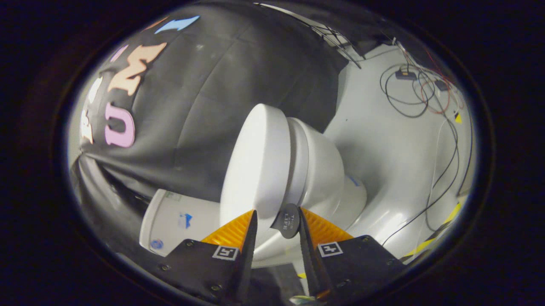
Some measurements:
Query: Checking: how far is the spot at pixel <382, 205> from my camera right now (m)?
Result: 0.361 meters
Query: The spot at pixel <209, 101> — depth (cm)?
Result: 54.8 centimeters
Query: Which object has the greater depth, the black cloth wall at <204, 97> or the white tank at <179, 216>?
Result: the black cloth wall
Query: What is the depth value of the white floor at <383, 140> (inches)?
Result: 18.0 inches
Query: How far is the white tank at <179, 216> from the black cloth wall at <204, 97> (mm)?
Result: 589 millimeters
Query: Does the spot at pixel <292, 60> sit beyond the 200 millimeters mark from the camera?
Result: yes
